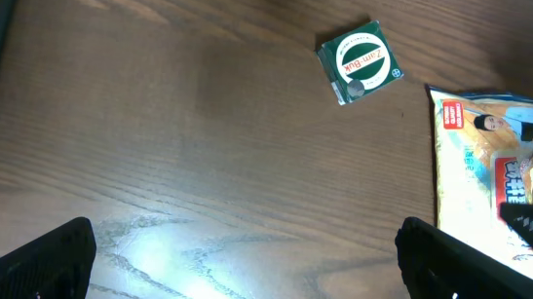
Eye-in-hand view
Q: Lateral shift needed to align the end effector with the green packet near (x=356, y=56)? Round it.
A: right by 11 cm
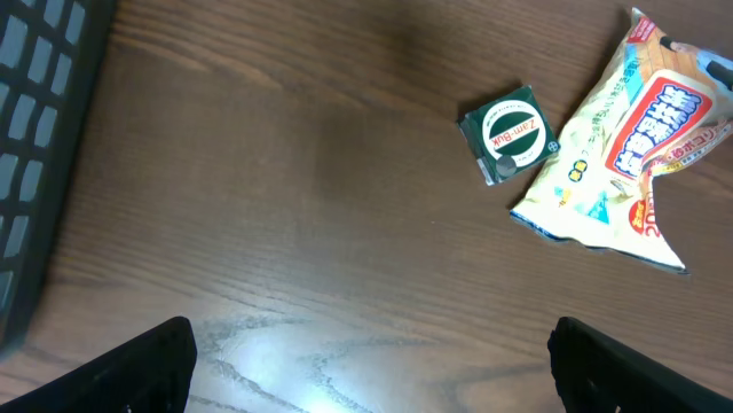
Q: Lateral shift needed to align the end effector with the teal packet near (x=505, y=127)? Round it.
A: right by 11 cm
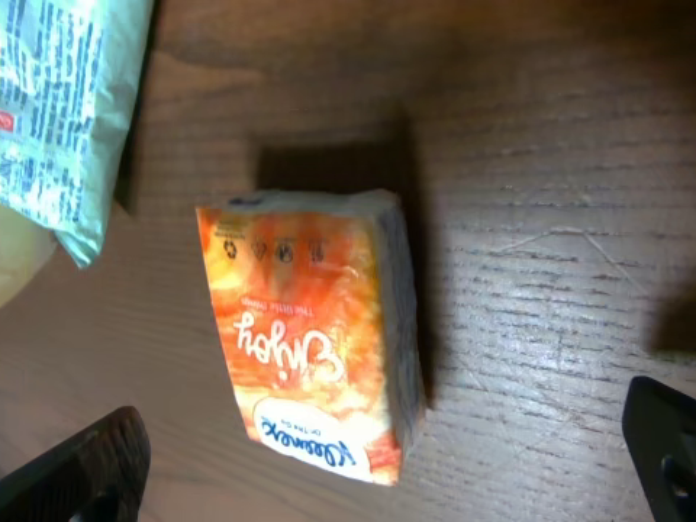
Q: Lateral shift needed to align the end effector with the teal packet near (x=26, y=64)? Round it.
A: left by 9 cm
